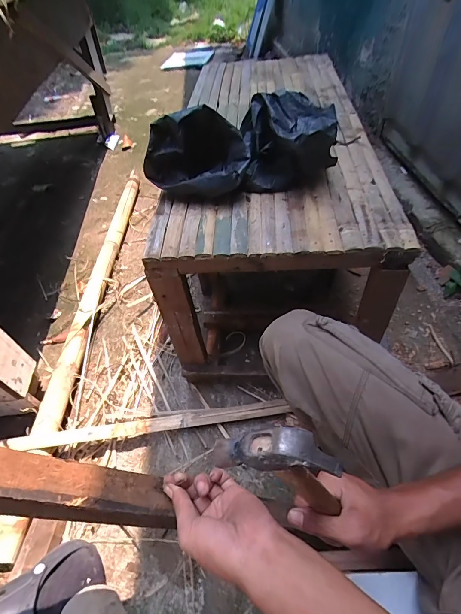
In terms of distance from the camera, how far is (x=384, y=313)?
0.647 m

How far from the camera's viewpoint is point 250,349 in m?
0.916

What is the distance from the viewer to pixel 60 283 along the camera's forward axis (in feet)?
3.864

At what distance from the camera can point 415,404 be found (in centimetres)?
39.8

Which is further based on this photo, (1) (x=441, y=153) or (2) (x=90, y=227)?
(2) (x=90, y=227)

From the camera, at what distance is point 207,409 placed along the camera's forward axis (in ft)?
2.652

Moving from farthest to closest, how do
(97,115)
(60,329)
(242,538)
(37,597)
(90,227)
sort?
(97,115) > (90,227) > (60,329) > (37,597) > (242,538)

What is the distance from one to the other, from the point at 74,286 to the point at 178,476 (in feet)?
3.293

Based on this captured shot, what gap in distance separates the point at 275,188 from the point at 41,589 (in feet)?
2.738

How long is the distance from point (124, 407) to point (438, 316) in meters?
0.922

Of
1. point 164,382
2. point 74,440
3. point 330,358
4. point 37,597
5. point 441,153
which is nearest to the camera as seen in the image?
point 330,358

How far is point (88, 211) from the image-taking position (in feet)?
4.898

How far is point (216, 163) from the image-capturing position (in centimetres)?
61.9

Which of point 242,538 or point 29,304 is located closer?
point 242,538

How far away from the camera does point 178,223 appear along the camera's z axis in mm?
622

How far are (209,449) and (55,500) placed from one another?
529 mm

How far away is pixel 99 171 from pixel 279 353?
1684 mm

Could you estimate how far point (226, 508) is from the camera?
1.094 feet

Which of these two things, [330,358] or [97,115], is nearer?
[330,358]

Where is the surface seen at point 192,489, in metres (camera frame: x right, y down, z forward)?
(-0.042, 0.198, 0.345)

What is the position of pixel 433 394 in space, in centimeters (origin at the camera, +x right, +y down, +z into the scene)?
(25.4, 11.0, 41.0)

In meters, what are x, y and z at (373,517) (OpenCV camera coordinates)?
(0.139, 0.205, 0.313)

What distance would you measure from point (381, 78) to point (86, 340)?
1.633 meters
